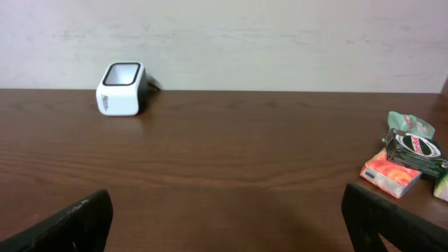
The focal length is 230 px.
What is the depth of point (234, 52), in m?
0.56
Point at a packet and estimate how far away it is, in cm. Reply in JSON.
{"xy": [394, 178], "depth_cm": 29.8}
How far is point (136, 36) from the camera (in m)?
0.55
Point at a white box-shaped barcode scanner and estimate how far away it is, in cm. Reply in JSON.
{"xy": [122, 89], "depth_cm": 46.5}
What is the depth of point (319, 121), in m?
0.47
